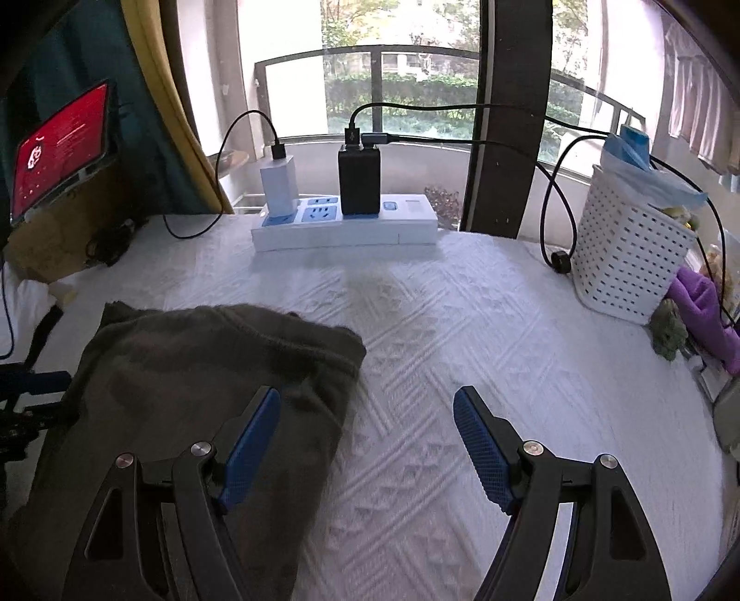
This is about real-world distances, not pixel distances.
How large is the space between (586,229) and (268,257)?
312 mm

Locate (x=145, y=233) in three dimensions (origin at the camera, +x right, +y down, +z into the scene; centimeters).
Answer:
(-34.4, -12.6, 32.5)

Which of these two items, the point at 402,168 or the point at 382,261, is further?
the point at 402,168

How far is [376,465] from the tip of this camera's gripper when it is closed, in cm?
4.3

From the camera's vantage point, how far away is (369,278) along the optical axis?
24.0 centimetres

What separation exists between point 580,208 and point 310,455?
213.1 cm

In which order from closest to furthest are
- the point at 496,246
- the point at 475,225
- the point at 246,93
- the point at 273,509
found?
the point at 273,509
the point at 496,246
the point at 475,225
the point at 246,93

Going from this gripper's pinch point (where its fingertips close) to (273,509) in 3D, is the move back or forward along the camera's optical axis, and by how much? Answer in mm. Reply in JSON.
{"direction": "back", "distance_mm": 28}

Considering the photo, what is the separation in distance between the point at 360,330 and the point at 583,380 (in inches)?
6.68

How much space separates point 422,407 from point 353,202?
0.631 ft

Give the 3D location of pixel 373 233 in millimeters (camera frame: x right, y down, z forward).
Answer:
(5, -78, 265)

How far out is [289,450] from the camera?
0.125 meters

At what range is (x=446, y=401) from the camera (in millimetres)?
160

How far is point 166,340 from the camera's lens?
0.169m

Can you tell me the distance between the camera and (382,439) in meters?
0.145

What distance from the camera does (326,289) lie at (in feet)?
0.760

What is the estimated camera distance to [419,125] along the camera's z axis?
1475mm

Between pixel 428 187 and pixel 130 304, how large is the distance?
1.632 m

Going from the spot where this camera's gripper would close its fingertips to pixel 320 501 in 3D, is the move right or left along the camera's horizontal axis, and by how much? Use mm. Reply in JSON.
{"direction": "left", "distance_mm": 25}

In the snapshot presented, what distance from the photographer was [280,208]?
266 mm

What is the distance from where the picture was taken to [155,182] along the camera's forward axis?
31.9cm

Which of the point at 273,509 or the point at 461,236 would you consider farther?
the point at 461,236

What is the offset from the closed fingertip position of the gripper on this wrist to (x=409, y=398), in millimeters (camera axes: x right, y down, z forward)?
(23, 13, 33)

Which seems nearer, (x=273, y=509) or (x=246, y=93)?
(x=273, y=509)

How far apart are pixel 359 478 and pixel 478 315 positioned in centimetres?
14.4

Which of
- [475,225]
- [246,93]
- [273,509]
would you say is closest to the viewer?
[273,509]

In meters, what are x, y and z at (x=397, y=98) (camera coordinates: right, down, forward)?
(0.177, -1.310, 1.344)
